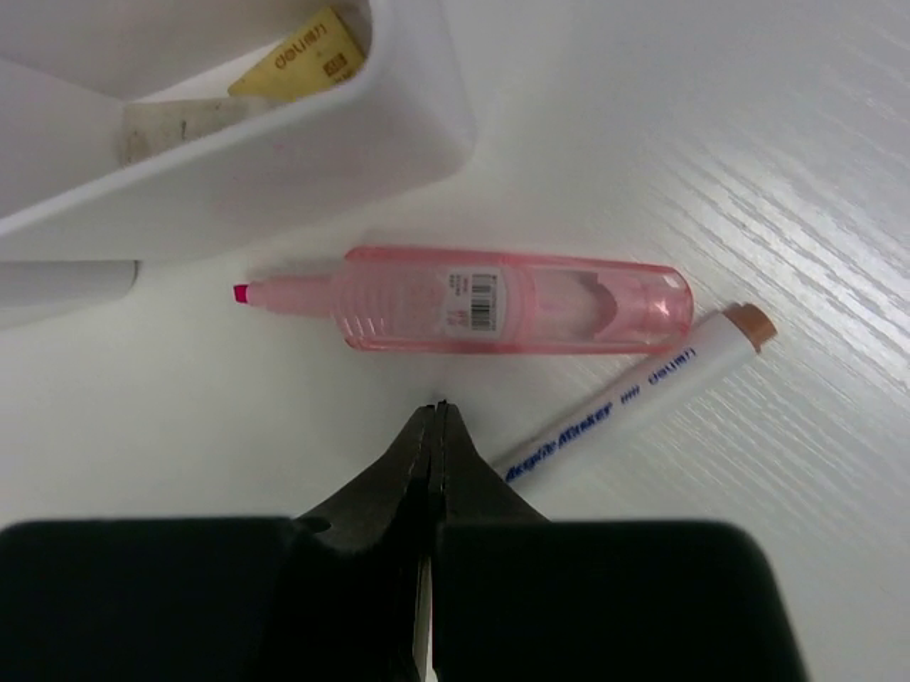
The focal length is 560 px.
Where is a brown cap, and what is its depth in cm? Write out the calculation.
Position in the image: (747, 316)
Opposite edges: (736, 305), (767, 340)
Apparent span = sqrt((767 - 736)^2 + (340 - 305)^2) = 47 px
Actual span: about 1.1 cm
Distance from the camera = focal length * actual span / apparent span = 560 * 1.1 / 47 = 13.1 cm
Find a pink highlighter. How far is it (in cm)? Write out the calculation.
Position in the image: (393, 297)
Opposite edges: (235, 294), (691, 306)
Apparent span = sqrt((691 - 235)^2 + (306 - 294)^2) = 456 px
Actual span: about 11.5 cm
Distance from the camera = focal length * actual span / apparent span = 560 * 11.5 / 456 = 14.1 cm
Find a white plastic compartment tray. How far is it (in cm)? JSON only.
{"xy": [387, 134], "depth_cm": 9.6}
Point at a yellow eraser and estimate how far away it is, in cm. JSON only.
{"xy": [320, 56], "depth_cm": 12.8}
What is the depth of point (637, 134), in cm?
13.2
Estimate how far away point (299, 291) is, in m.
0.144
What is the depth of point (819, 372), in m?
0.132
